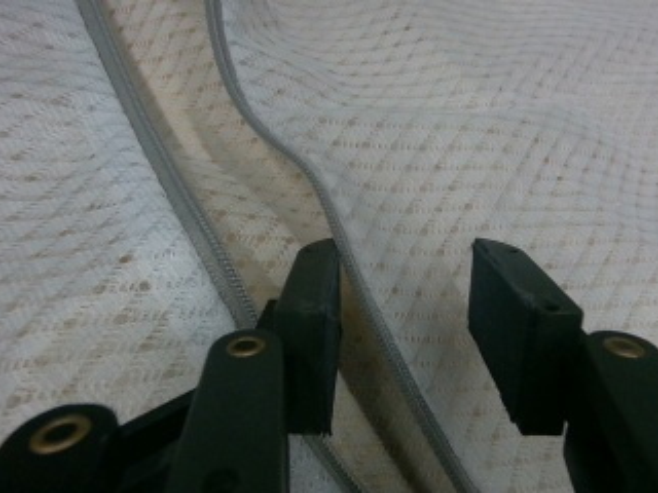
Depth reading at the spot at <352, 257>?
10.1 centimetres.
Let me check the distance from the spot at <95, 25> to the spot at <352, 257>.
10.5 centimetres.
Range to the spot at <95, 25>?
13.5 centimetres.
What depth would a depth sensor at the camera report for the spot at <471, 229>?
11.1 centimetres.
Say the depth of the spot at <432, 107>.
13.1 centimetres.
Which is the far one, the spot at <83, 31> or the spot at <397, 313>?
The spot at <83, 31>.
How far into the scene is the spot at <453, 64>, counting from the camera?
14.7 centimetres.
